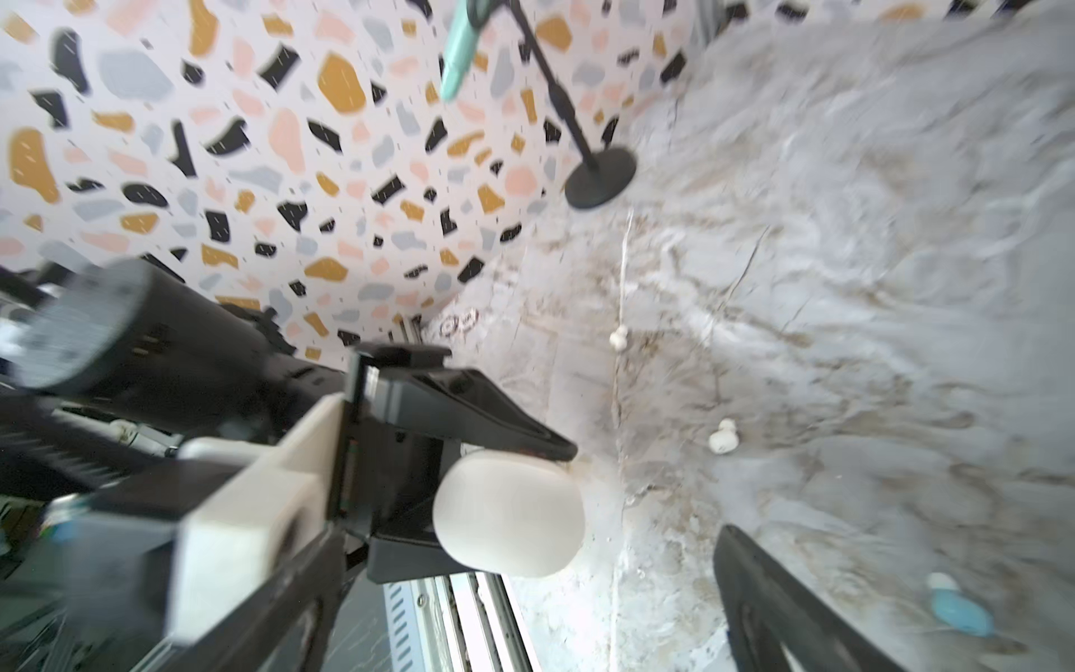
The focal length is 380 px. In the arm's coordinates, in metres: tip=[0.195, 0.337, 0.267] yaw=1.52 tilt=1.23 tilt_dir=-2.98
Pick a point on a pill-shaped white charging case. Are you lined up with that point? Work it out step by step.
Pill-shaped white charging case: pixel (510, 525)
Spot straight below the gripper: (719, 634)
Gap right in the image ≈ -0.029 m
Gap up in the image ≈ 0.018 m
Image right, in the arm's axes = (cos(yaw), sin(yaw)) = (cos(1.52), sin(1.52)) = (0.051, 0.999)
Image up, in the arm's axes = (-sin(yaw), cos(yaw)) = (-0.999, 0.051)
Move = gap right * image right + gap up * image up = -0.029 * (0.051, 0.999) + 0.018 * (-0.999, 0.051) = (-0.019, -0.028) m
Goal = tip + move = (0.195, 0.337) + (-0.019, -0.028) = (0.176, 0.309) m
Length of the move = sqrt((-0.019)^2 + (-0.028)^2) = 0.034 m
Lined up (within 0.02 m)? 0.034 >= 0.02, so no
